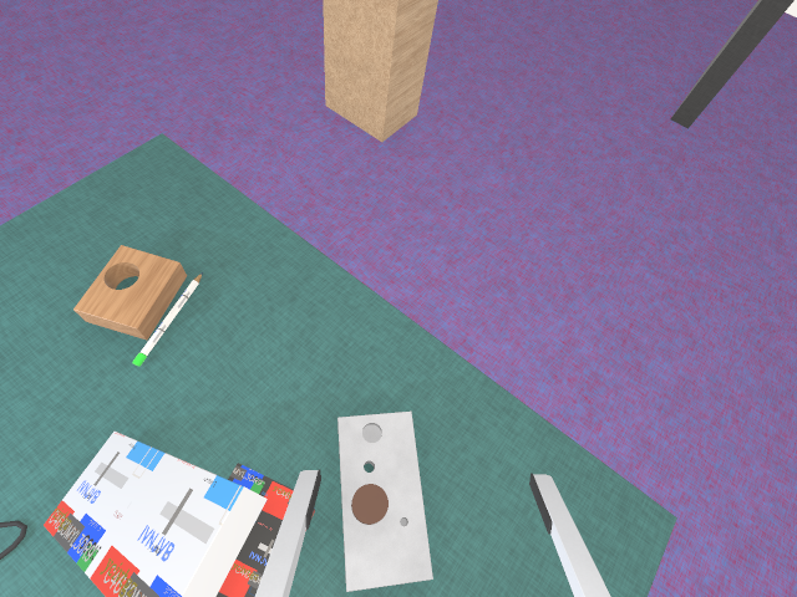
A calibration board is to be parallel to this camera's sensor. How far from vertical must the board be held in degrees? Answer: 60 deg
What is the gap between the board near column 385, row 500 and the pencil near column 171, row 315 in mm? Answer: 239 millimeters
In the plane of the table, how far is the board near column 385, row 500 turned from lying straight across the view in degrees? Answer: 83 deg
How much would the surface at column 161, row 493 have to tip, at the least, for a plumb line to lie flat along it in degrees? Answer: 48 deg
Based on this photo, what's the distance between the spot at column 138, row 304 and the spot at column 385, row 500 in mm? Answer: 366 millimeters
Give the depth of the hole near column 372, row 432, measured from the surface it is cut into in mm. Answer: 8 millimeters
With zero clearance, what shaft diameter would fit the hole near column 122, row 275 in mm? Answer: 40 millimeters
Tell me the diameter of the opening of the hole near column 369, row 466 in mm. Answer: 12 millimeters
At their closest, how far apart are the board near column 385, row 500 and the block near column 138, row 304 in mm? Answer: 254 millimeters
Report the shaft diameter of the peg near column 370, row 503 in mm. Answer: 38 millimeters
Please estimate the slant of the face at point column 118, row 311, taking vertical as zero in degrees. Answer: 90 deg
